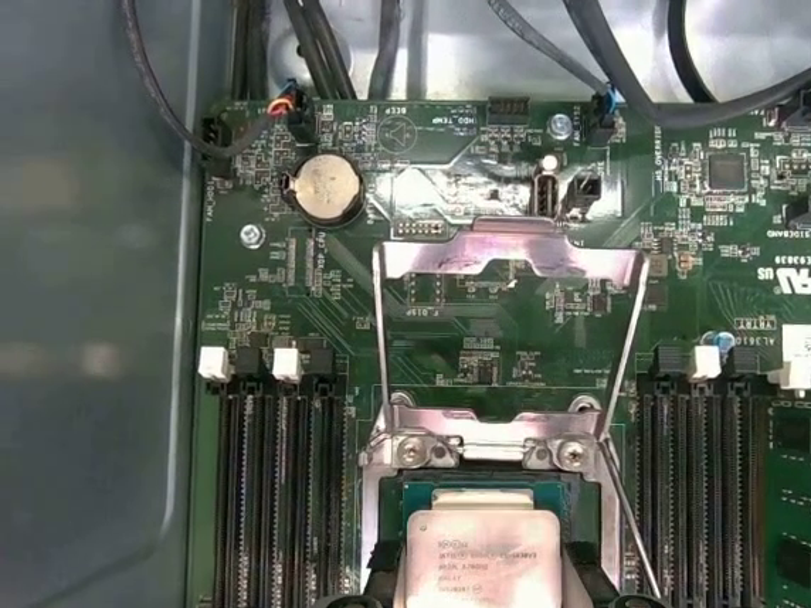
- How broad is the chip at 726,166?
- 1.1 cm
